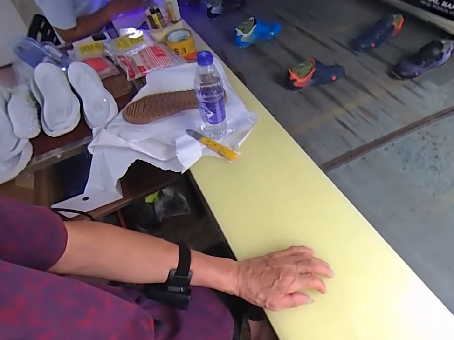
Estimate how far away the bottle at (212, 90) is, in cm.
57.9
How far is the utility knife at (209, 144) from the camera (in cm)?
65.3
